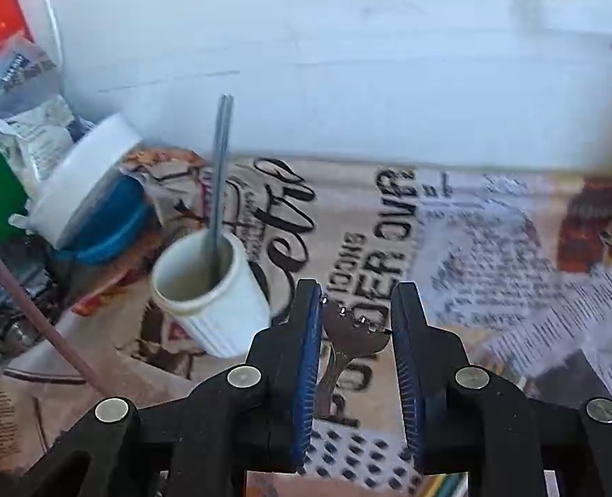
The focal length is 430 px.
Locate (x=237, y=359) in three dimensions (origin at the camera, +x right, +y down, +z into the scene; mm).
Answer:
(-66, 107, 401)

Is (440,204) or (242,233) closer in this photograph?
(440,204)

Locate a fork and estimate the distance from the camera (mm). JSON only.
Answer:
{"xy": [353, 336], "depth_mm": 390}

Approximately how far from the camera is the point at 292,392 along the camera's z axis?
82 millimetres

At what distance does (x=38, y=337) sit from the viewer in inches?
16.74

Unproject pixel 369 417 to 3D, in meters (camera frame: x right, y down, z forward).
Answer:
(0.049, 0.140, 0.334)

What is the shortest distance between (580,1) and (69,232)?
58.7 cm

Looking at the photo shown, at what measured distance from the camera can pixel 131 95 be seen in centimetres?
52.4

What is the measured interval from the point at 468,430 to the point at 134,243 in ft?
1.683

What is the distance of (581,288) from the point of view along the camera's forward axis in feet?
1.140

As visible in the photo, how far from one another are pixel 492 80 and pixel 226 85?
11.45 inches

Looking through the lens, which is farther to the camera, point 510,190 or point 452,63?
point 510,190

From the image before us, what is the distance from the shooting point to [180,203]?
57.0 centimetres

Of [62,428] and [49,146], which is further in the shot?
[49,146]

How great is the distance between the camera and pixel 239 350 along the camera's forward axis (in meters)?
0.398

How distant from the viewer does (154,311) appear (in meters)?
0.469

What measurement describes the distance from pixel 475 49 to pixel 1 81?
533mm

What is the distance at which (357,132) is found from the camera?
45.3 centimetres
